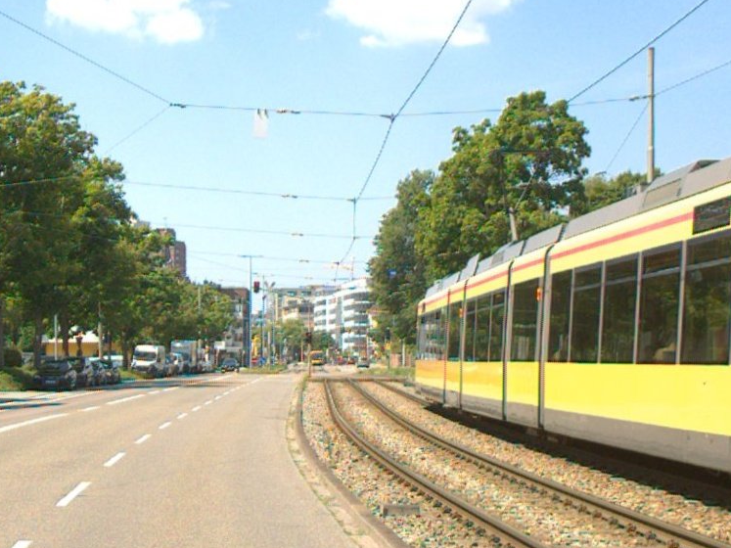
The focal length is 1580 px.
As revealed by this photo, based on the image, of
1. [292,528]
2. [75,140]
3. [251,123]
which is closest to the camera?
[292,528]

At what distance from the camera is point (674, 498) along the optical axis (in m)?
17.7

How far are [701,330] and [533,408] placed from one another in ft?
28.1

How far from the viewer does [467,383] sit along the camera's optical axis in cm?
3405

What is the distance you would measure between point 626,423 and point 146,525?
7.49 m

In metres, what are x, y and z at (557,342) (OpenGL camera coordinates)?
(2.79, -0.96, -23.83)

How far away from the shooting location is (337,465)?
22.1m

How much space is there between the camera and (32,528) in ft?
44.1

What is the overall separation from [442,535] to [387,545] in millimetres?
1041

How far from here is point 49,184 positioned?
78.0 meters

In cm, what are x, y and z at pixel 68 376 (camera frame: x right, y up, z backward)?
(-1468, -481, -7742)

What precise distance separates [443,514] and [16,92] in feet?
206

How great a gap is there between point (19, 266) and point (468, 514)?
211 ft

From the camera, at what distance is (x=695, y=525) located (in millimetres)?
15266

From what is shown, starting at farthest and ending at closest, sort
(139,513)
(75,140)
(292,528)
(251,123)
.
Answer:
(75,140)
(251,123)
(139,513)
(292,528)

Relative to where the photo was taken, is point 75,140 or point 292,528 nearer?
point 292,528

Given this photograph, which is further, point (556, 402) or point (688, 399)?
point (556, 402)

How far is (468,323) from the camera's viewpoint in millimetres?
34306

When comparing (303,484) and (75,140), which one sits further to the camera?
(75,140)

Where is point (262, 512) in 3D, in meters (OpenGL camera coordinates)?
(-1.00, -2.22, -15.41)

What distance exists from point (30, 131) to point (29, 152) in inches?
91.5

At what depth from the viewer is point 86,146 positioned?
78024 mm

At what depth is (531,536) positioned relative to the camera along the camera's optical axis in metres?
14.2
